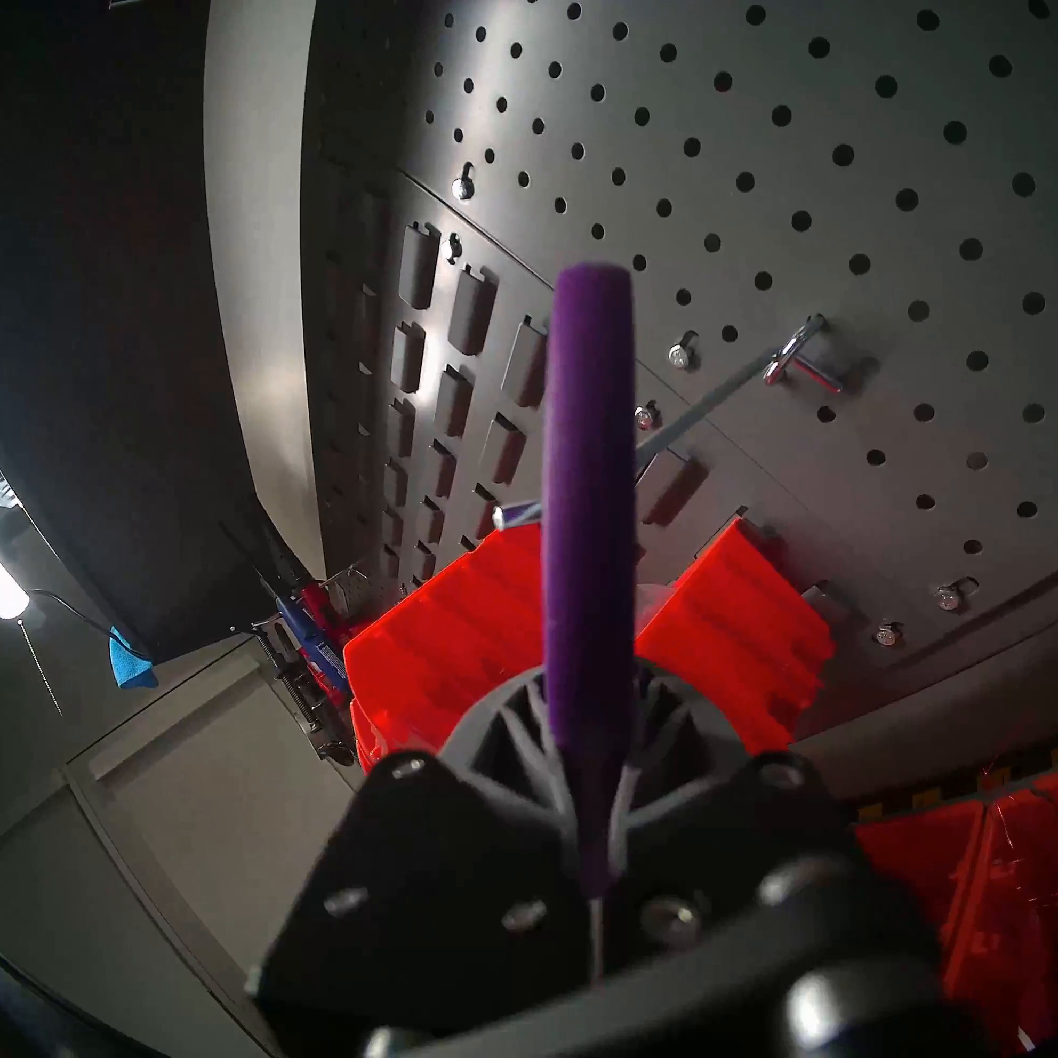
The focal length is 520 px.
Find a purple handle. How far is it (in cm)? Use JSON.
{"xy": [587, 481], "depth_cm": 7.4}
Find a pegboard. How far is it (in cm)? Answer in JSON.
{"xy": [953, 222], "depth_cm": 13.9}
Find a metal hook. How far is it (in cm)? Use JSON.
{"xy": [795, 349], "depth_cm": 17.9}
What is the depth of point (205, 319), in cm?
54.4
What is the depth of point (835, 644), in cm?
24.8
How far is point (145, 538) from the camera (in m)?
0.68
